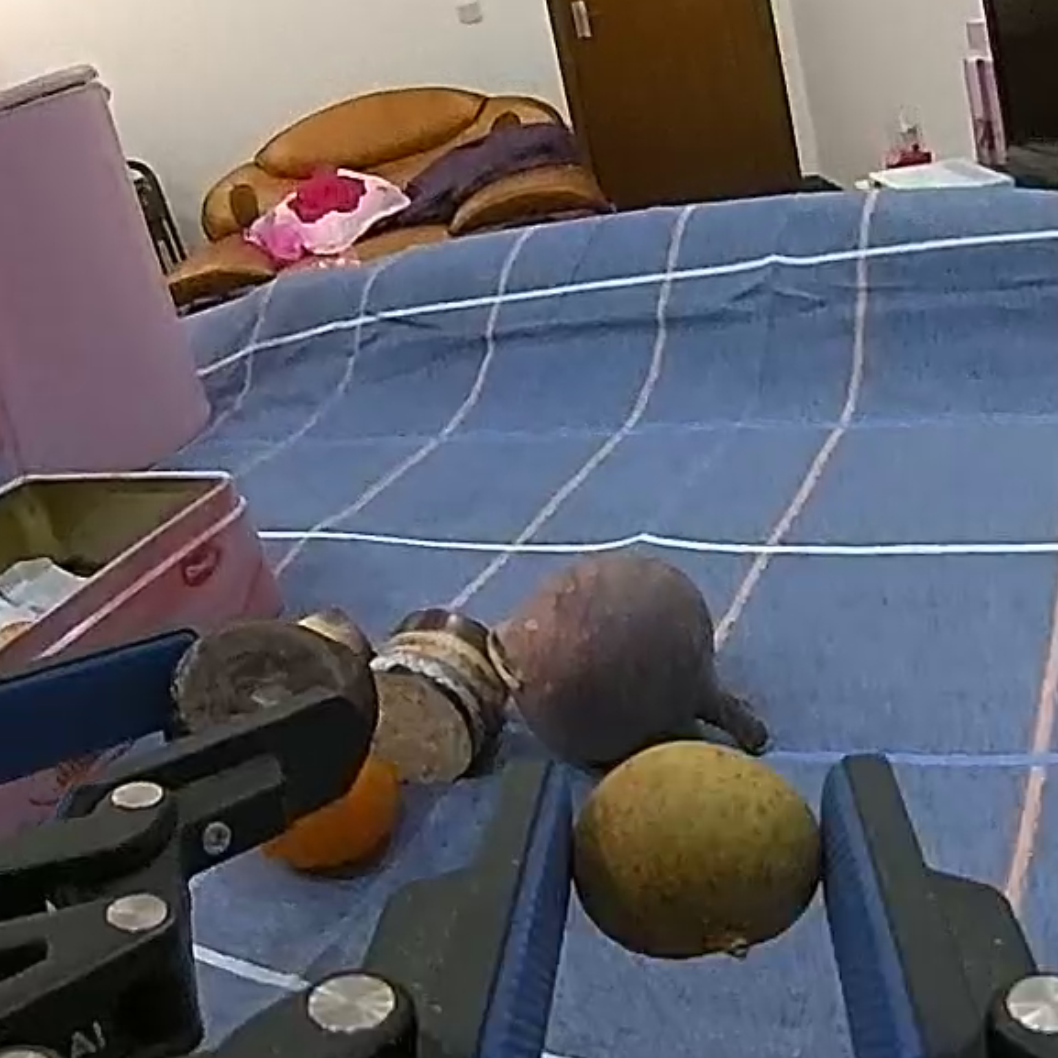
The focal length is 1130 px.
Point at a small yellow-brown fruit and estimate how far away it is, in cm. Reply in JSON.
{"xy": [697, 853], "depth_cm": 11.0}
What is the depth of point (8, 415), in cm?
50.6
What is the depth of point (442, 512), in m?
0.41
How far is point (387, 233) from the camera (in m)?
3.37
